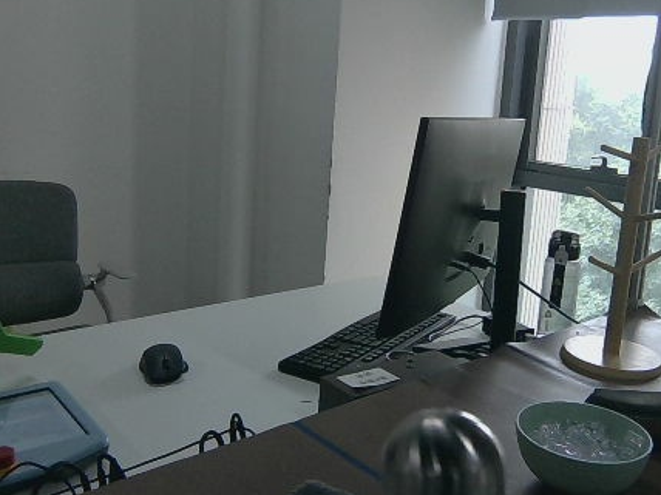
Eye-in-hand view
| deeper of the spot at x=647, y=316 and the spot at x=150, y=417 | spot at x=647, y=316 |
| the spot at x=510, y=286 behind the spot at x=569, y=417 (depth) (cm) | 41.8 |
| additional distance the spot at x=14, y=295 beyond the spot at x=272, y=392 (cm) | 113.4 |
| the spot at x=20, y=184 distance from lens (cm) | 234.7 |
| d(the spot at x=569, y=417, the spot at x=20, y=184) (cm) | 203.7 |
